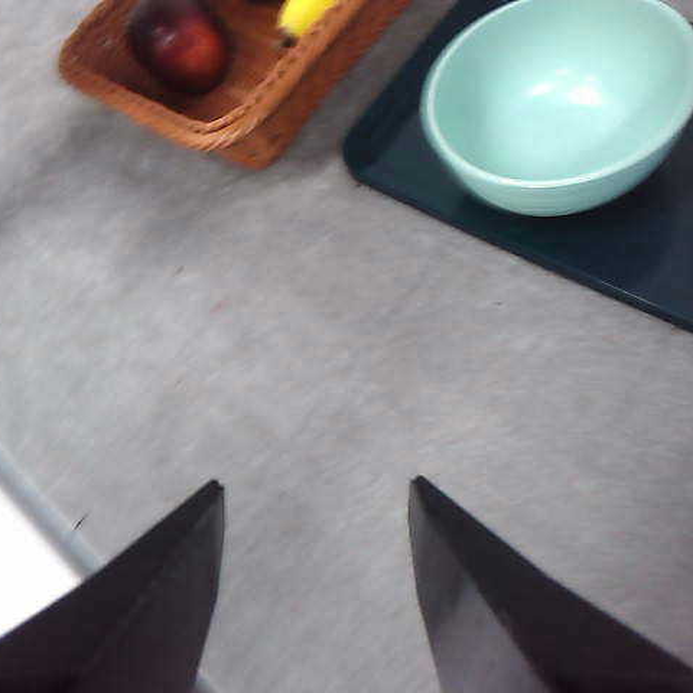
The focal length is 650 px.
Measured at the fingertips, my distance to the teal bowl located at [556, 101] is 32 cm.
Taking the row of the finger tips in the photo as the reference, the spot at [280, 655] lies below it.
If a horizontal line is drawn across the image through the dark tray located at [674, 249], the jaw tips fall below it.
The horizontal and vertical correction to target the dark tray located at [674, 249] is 17 cm right and 0 cm up.
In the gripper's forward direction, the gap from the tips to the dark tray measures 20 cm.
